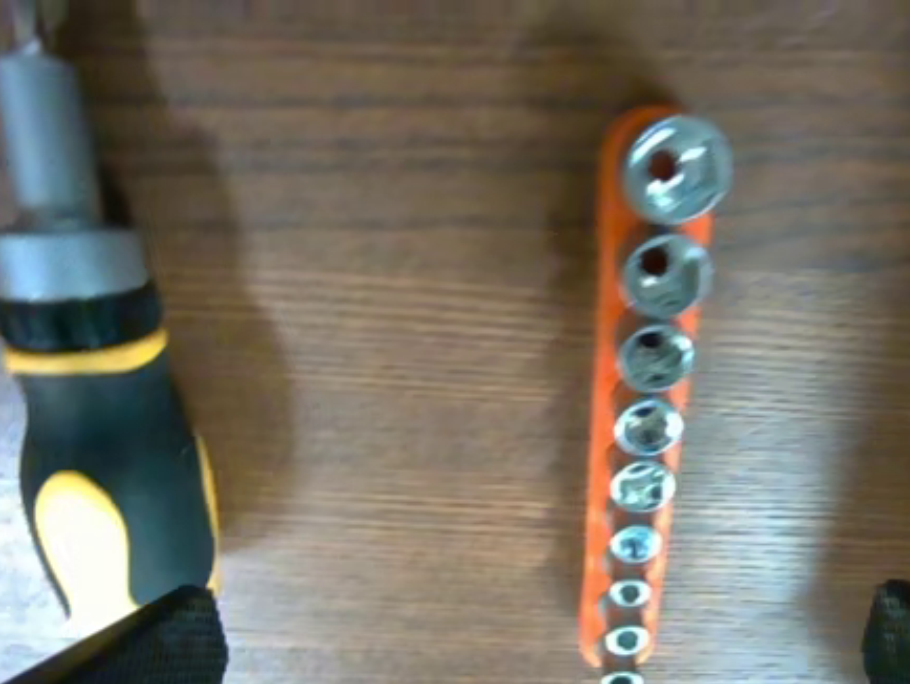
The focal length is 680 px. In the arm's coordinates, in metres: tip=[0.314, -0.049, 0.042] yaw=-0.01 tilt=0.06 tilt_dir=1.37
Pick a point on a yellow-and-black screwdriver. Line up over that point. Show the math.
Yellow-and-black screwdriver: pixel (97, 399)
Going straight down, the gripper lands at: (542, 441)
Error right in the image ~ -0.074 m
Error up in the image ~ 0.020 m
Image right, in the arm's axes = (cos(yaw), sin(yaw)) = (cos(-0.01), sin(-0.01)) = (1.000, -0.010)
Image up, in the arm's axes = (-sin(yaw), cos(yaw)) = (0.010, 1.000)
Move = error right * image right + error up * image up = -0.074 * (1.000, -0.010) + 0.020 * (0.010, 1.000) = (-0.074, 0.021) m
Target = tip + move = (0.314, -0.049) + (-0.074, 0.021) = (0.240, -0.028) m
Distance to move = sqrt((-0.074)**2 + 0.021**2) = 0.077 m
Lined up before moving (within 0.02 m)? 0.077 >= 0.02, so no
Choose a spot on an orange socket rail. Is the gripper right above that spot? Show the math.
Orange socket rail: pixel (651, 399)
Going straight down, the gripper lands at: (542, 441)
Error right in the image ~ 0.019 m
Error up in the image ~ 0.018 m
Image right, in the arm's axes = (cos(yaw), sin(yaw)) = (cos(-0.01), sin(-0.01)) = (1.000, -0.010)
Image up, in the arm's axes = (-sin(yaw), cos(yaw)) = (0.010, 1.000)
Move = error right * image right + error up * image up = 0.019 * (1.000, -0.010) + 0.018 * (0.010, 1.000) = (0.019, 0.018) m
Target = tip + move = (0.314, -0.049) + (0.019, 0.018) = (0.333, -0.031) m
Distance to move = sqrt(0.019**2 + 0.018**2) = 0.026 m
Lined up (within 0.02 m)? 0.026 >= 0.02, so no
